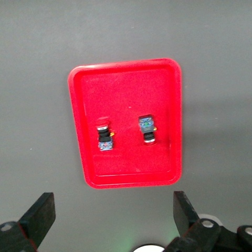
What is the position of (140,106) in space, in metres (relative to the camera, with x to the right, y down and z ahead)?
(0.037, -0.050, 0.520)

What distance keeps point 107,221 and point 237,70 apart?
565mm

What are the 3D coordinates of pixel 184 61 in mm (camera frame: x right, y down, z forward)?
(139, -154, 483)

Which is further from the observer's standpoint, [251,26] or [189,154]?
[189,154]

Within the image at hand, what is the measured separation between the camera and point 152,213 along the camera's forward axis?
0.62 meters

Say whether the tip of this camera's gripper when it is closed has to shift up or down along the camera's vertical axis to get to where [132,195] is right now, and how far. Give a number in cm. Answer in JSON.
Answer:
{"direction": "down", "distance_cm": 14.4}

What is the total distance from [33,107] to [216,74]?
471 millimetres

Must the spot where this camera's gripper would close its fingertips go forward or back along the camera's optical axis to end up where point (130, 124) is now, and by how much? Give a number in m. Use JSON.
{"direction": "forward", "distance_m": 0.372}

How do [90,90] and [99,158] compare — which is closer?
[90,90]

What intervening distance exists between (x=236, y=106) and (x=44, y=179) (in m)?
0.57

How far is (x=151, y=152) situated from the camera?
1.829 feet

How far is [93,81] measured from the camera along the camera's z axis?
19.82 inches

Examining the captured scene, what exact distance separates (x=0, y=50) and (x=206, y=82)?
0.50m

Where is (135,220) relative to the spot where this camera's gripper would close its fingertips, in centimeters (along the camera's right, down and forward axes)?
(4.0, 23.3, 47.1)

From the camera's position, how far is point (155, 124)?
0.53 metres

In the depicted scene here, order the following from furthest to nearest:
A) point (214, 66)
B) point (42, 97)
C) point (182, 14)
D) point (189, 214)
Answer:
point (42, 97)
point (214, 66)
point (182, 14)
point (189, 214)

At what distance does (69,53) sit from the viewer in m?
0.49

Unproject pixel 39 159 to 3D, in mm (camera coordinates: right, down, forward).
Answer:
(-246, 95, 578)

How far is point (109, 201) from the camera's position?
61.5 centimetres

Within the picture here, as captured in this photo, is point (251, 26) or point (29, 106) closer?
point (251, 26)

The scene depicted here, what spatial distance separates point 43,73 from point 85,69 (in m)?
0.11

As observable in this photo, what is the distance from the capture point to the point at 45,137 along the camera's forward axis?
1.823ft

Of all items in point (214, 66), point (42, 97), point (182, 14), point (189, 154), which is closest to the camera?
point (182, 14)

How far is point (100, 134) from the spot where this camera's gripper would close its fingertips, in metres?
0.36

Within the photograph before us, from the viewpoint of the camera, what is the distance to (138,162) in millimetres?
569

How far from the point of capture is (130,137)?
54.7 cm

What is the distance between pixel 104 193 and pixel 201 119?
35.1 cm
